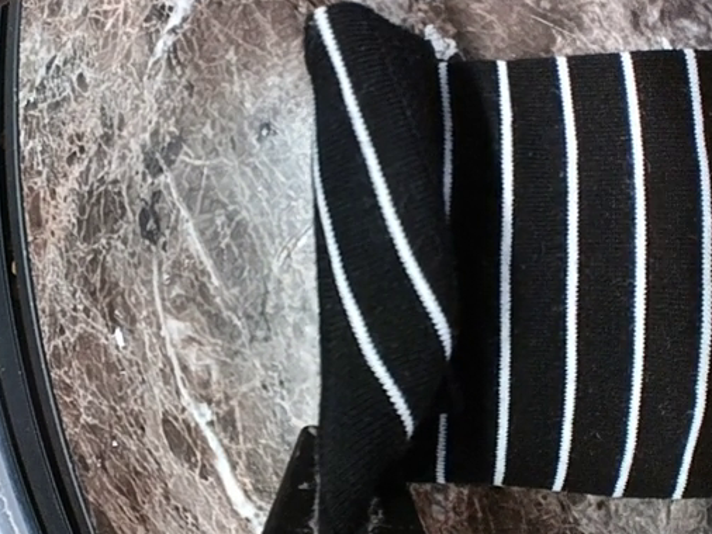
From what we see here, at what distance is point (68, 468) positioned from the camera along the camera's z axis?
134 mm

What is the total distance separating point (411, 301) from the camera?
0.063 m

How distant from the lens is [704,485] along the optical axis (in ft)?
0.206

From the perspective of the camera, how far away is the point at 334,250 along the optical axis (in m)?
0.067

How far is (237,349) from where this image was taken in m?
0.102

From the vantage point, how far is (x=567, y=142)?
0.235ft

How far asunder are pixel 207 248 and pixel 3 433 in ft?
0.455

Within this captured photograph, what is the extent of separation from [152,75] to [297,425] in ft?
0.300

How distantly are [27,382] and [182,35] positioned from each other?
0.128 metres

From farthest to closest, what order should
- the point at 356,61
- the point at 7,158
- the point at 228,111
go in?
the point at 7,158, the point at 228,111, the point at 356,61

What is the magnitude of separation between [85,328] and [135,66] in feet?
0.244

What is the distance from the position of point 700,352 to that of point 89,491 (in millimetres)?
170

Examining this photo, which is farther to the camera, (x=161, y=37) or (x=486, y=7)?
(x=161, y=37)

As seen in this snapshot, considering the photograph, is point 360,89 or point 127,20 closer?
point 360,89

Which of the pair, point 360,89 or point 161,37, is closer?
point 360,89

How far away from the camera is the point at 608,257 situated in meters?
0.070

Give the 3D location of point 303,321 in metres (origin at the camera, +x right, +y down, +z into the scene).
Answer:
(-0.011, 0.011, 0.096)

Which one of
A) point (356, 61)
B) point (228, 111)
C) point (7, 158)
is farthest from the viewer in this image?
point (7, 158)

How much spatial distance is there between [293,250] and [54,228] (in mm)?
85

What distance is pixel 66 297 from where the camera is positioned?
0.411ft

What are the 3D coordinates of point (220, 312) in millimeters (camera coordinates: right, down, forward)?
(-30, 10, 103)

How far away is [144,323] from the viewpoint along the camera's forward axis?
113 mm

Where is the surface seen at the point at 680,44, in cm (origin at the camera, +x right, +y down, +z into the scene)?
(5.7, -3.9, 6.5)
